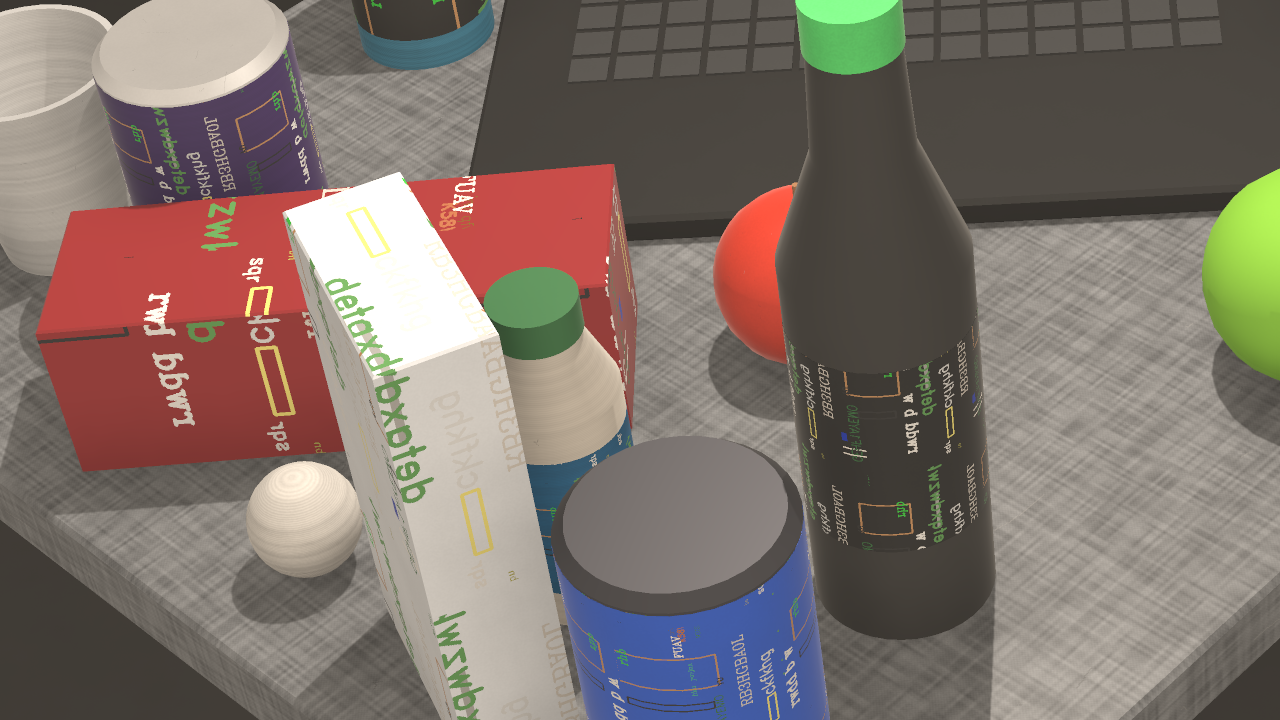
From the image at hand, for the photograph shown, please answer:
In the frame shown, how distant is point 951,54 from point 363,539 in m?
0.327

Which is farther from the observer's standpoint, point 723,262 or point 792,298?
point 723,262

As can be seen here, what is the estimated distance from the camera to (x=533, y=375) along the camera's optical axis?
904 millimetres

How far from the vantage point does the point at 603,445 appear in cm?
92.1

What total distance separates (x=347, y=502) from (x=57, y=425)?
0.155m

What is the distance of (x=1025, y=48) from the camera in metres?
1.161

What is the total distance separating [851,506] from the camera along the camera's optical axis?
2.977 ft

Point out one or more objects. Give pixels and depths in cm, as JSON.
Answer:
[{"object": "bottle", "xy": [882, 343], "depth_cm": 85.9}, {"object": "ball", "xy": [304, 519], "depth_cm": 97.3}]

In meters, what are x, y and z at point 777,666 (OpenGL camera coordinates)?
(0.040, -0.089, -0.843)

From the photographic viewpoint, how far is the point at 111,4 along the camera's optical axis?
2.480 metres

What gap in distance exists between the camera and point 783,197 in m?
1.028

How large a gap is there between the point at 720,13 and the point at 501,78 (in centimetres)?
9.6

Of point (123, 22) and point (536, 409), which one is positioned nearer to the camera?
point (536, 409)

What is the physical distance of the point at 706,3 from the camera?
3.986ft

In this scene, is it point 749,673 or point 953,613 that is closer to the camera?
point 749,673

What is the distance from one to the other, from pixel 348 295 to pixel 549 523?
0.441 feet

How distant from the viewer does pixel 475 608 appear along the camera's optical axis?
2.860 feet

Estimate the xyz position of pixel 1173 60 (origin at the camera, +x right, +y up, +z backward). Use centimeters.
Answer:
(21.1, 11.8, -114.3)
